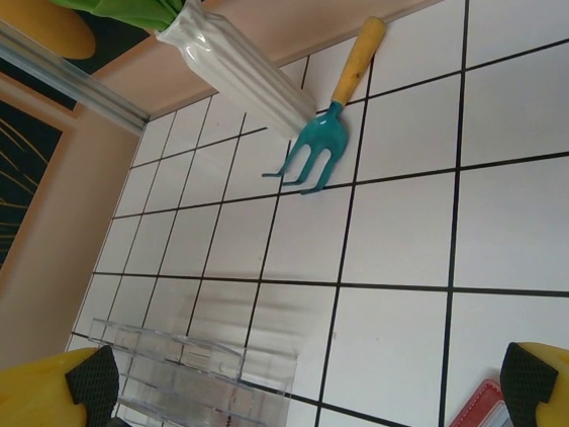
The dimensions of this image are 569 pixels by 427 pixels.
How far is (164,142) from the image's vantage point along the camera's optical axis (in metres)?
0.700

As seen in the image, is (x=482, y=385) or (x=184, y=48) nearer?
(x=482, y=385)

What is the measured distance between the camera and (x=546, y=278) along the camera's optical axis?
0.251 m

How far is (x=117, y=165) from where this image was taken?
0.806m

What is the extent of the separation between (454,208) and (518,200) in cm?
4.6

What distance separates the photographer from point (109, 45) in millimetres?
649

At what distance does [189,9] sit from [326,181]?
19.9cm

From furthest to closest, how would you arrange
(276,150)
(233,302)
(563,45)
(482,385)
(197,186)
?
(197,186), (276,150), (233,302), (563,45), (482,385)

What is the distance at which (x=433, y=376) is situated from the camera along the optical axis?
0.274 metres

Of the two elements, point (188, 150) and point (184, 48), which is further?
point (188, 150)

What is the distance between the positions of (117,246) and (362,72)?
18.74 inches

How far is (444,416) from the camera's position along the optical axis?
260mm

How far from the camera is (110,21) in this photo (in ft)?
1.957

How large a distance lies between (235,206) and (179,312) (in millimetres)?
146

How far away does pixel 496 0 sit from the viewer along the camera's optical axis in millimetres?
359

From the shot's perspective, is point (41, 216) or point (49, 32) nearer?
point (49, 32)

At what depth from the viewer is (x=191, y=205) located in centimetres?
56.3

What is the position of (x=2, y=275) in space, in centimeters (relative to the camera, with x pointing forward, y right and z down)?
(65.7, -45.7, 10.1)

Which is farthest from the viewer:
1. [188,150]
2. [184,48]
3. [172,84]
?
[172,84]

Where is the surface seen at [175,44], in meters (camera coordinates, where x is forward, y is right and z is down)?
(0.362, -0.098, -0.152)

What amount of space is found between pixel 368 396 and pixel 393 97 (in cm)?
27.6

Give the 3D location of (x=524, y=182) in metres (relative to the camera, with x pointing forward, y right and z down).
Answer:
(0.283, 0.175, -0.022)

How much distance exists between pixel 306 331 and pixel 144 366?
25.1cm
